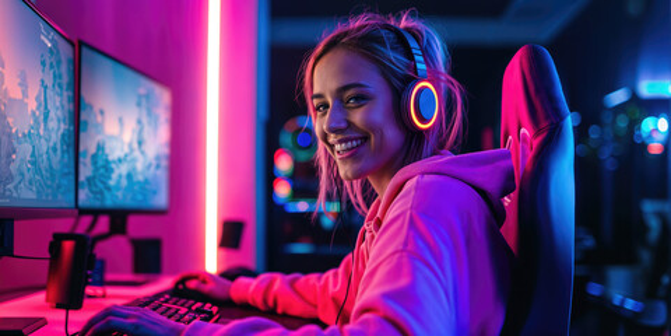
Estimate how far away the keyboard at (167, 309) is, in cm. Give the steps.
Edges: (134, 300), (219, 319)
Actual size: about 14.9 cm
Apparent size = sqrt((219 - 134)^2 + (319 - 300)^2) = 87 px
Focal length: about 530 px
Distance from the camera = focal length * actual size / apparent size = 530 * 14.9 / 87 = 90.8 cm
